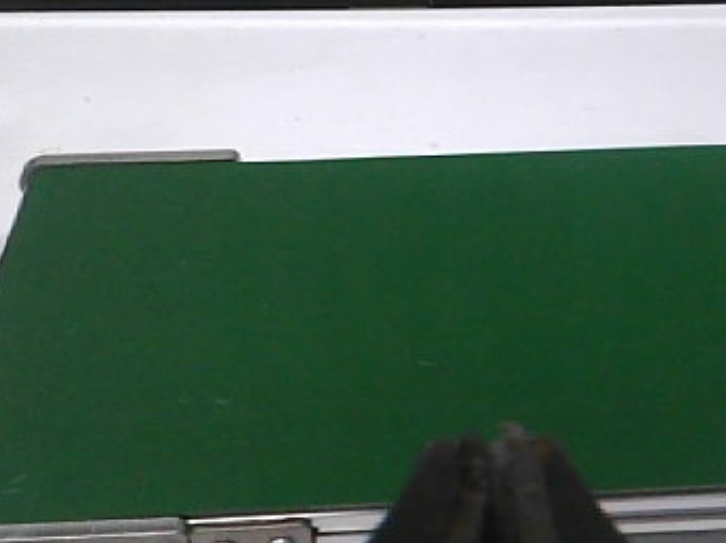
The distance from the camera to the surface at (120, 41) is 57 centimetres.
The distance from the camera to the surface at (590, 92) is 53 centimetres.
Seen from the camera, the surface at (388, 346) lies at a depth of 34 centimetres.
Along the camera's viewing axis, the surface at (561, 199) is 38 centimetres out.
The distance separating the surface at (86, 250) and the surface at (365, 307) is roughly 10 centimetres.
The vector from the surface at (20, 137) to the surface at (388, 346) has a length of 27 centimetres.
